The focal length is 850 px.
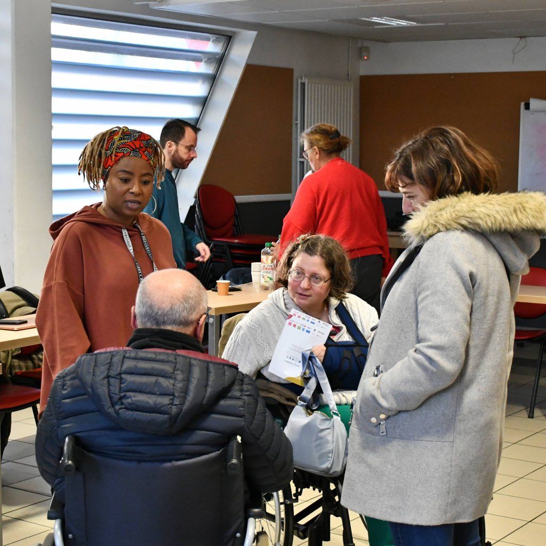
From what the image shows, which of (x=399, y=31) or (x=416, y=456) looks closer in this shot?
(x=416, y=456)

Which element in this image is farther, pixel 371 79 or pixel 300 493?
pixel 371 79

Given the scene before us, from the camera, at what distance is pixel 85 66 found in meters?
7.04

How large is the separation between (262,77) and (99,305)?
6482 mm

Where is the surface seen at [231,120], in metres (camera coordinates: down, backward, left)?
(-1.50, -8.38, 0.41)

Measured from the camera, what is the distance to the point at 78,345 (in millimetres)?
2398

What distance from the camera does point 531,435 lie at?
5.00m

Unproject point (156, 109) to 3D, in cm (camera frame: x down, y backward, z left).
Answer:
(-152, -790, 109)

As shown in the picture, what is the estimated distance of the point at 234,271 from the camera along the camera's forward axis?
5.50m

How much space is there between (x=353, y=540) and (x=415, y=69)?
7.39 meters

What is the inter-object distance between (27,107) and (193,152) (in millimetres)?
1365

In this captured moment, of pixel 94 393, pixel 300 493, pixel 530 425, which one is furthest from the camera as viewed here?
pixel 530 425

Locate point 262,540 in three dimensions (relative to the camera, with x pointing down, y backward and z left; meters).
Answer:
(0.68, -2.16, 0.03)

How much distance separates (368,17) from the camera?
7.56 metres

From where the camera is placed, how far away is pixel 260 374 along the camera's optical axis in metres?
3.00

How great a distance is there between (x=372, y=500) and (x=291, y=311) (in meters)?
1.01

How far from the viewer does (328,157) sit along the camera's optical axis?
487cm

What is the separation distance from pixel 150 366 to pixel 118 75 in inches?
234

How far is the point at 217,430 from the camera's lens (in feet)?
6.13

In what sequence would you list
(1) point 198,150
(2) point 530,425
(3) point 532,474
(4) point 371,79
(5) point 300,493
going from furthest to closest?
(4) point 371,79
(1) point 198,150
(2) point 530,425
(3) point 532,474
(5) point 300,493

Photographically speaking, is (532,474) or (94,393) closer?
(94,393)

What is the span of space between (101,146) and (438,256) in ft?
3.89

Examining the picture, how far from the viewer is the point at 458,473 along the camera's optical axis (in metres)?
1.96
